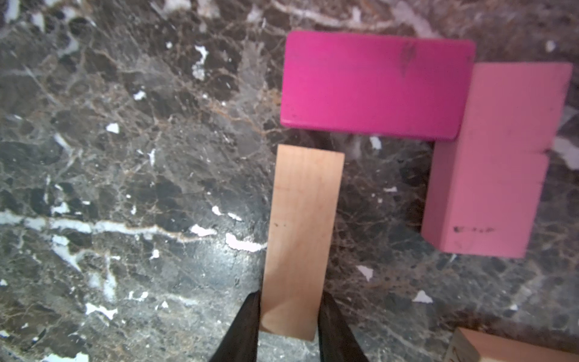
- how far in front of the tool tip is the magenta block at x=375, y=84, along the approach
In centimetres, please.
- 1.2 cm
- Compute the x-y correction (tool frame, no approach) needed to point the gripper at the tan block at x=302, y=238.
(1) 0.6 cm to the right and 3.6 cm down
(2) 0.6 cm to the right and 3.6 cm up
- (2) 0.6 cm to the right and 3.6 cm up
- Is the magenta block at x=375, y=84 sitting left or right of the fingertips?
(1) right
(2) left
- (1) right
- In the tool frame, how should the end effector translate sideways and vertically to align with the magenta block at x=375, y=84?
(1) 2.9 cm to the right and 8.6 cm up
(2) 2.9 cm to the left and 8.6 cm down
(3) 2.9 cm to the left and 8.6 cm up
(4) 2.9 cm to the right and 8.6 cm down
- (1) 2.9 cm to the right and 8.6 cm up
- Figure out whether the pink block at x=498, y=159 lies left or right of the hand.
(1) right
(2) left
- (1) right
